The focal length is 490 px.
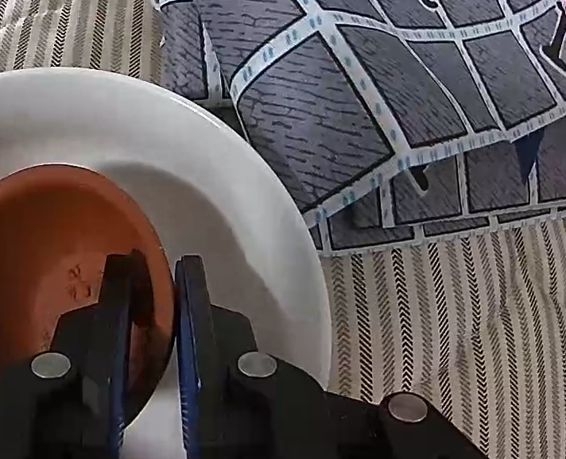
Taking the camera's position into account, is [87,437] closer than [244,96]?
Yes

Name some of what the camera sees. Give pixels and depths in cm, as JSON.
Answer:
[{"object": "folded grey checked cloth", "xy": [422, 2], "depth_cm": 16.2}, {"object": "orange-brown dish", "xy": [25, 280], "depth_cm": 11.1}, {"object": "white plate", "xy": [64, 129], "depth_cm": 11.0}]

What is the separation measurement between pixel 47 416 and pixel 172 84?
0.410 ft

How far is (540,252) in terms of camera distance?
18.9 cm

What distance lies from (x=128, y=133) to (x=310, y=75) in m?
0.047

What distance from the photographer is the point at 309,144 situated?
11.5 cm

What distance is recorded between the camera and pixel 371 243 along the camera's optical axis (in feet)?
0.547

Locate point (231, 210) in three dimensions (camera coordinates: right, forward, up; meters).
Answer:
(-0.012, 0.112, 0.004)

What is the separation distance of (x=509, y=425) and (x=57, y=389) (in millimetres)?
164

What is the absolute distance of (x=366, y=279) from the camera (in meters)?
0.166

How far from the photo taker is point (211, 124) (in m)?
0.107

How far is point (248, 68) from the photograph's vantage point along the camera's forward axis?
0.404 ft

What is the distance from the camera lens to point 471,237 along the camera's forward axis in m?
0.182

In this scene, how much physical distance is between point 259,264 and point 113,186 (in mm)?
39

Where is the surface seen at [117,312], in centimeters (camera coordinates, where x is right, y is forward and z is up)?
(-3.1, 9.0, -1.7)

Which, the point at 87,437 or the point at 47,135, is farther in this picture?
the point at 47,135

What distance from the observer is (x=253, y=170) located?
107 millimetres

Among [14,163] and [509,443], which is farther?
[509,443]
